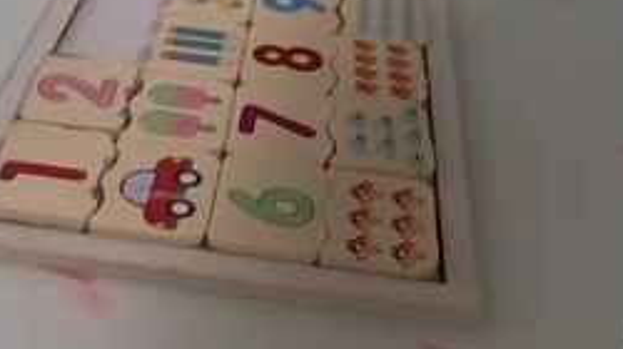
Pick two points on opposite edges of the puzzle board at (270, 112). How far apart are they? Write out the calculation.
True size ≈ 13.3 cm
Endpoints: (5, 78), (457, 136)
Size in the image = √((457 - 5)² + (136 - 78)²) = 456 px
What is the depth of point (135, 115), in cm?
27.5
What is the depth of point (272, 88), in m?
0.290
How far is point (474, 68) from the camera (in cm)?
31.8
